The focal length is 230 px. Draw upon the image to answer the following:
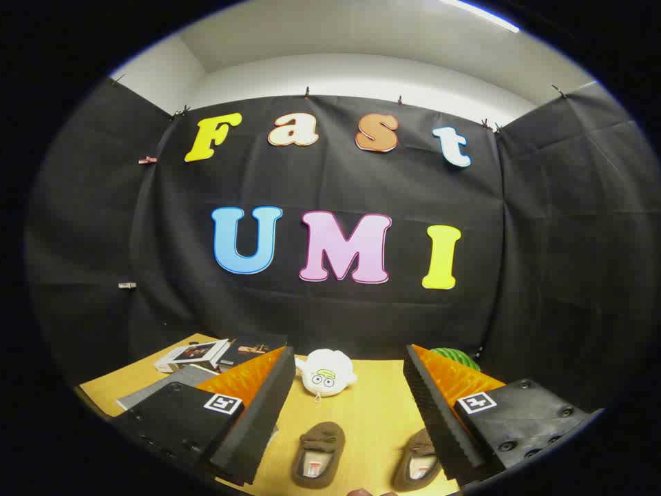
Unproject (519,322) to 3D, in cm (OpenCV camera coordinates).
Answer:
(85.0, 38.7, 70.4)

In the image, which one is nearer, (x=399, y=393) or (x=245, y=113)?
(x=399, y=393)

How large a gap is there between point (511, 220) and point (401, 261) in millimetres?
650

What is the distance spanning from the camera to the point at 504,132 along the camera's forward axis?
83.9 centimetres

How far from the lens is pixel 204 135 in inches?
35.19

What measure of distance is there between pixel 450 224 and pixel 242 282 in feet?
3.065

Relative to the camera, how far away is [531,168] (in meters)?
0.694

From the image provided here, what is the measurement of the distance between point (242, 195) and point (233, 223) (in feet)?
0.463

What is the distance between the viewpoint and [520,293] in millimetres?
743

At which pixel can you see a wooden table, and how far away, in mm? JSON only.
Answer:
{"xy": [376, 406], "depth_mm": 438}

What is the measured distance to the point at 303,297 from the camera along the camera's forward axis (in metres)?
0.874

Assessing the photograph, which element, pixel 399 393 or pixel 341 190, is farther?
pixel 341 190

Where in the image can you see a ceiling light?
[480, 13]

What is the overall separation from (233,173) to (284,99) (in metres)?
0.532

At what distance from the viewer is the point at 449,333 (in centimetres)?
86.6

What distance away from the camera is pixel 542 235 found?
0.660 meters

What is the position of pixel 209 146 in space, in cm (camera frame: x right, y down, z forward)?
(-61.0, -57.4, 89.2)

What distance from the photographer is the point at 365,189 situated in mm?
892
